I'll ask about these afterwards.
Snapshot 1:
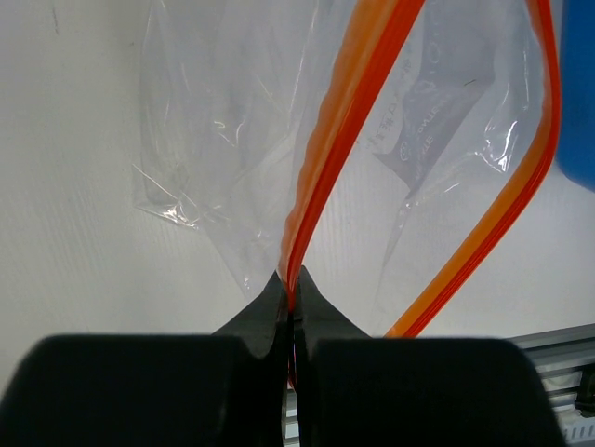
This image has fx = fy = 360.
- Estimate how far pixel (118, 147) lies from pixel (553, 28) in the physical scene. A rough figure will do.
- 328 millimetres.
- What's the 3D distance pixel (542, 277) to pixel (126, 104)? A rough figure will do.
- 390 millimetres.
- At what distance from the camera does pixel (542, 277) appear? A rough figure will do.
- 345 millimetres.
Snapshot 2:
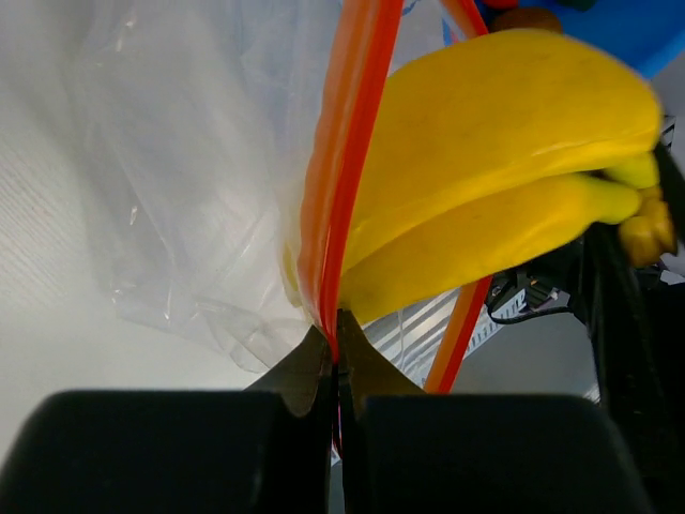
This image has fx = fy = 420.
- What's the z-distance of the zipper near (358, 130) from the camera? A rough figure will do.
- 111 millimetres.
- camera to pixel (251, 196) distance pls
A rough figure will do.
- 323 millimetres.
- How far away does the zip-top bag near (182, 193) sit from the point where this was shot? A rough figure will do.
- 298 millimetres.
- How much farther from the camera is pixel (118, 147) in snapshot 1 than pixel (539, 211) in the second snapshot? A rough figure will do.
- 129 millimetres.
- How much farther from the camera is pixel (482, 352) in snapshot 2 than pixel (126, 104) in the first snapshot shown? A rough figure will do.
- 336 millimetres.
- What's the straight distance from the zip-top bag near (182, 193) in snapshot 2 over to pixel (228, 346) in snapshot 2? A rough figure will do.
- 141 millimetres.
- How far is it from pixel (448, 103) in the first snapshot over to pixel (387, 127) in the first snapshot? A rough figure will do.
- 51 millimetres.
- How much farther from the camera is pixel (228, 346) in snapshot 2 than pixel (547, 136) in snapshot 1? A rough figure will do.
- 74 millimetres.
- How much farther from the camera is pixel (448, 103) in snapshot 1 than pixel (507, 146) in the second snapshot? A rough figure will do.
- 158 millimetres.
